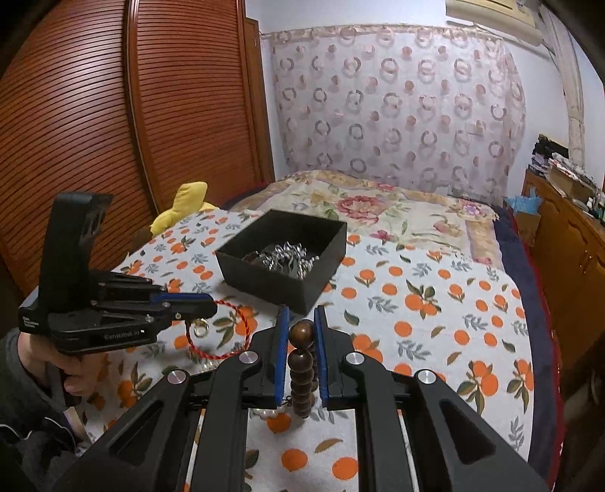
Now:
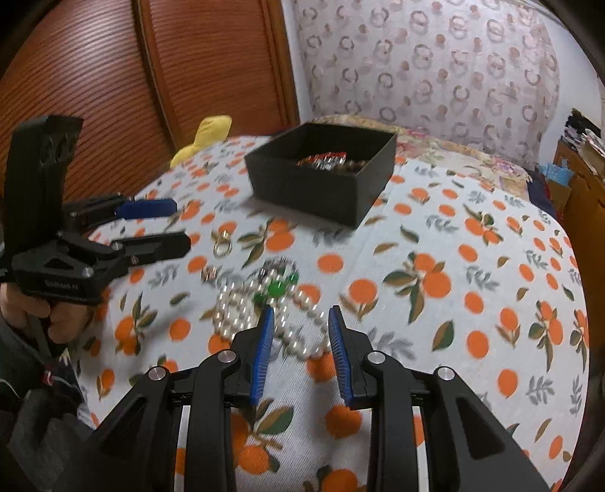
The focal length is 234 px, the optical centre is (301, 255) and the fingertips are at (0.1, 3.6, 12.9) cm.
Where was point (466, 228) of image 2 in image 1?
[405, 305]
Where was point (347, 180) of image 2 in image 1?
[295, 281]
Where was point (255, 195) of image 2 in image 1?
[225, 282]
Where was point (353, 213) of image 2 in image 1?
[303, 304]
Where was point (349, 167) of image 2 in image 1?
[302, 262]
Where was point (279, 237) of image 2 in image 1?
[245, 322]
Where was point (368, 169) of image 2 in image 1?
[317, 265]
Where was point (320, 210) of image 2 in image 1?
[276, 301]
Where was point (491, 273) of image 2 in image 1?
[424, 344]
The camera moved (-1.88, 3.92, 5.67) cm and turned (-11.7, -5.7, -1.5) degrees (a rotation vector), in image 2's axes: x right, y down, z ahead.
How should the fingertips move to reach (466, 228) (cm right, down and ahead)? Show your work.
In image 1: (405, 305)
Lens distortion: too large to triangulate
Depth by eye ≈ 19.4 cm
Right of the camera ≈ 16.9 cm
Down from the camera ≈ -2.7 cm
From the fingertips = (right, down, depth) - fingertips = (16.9, -2.7, 19.4) - (0.1, 3.6, 12.9) = (16.8, -6.3, 6.5) cm
Between the fingers? no
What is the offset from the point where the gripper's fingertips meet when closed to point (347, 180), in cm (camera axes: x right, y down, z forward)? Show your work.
In image 1: (295, 281)
Lens distortion: too large to triangulate
Depth by eye ≈ 17.6 cm
Right of the camera ≈ 3.7 cm
Down from the camera ≈ -6.0 cm
From the fingertips = (right, down, depth) - fingertips = (3.7, -6.0, 17.6) - (0.1, 3.6, 12.9) = (3.6, -9.6, 4.7) cm
Between the fingers? no
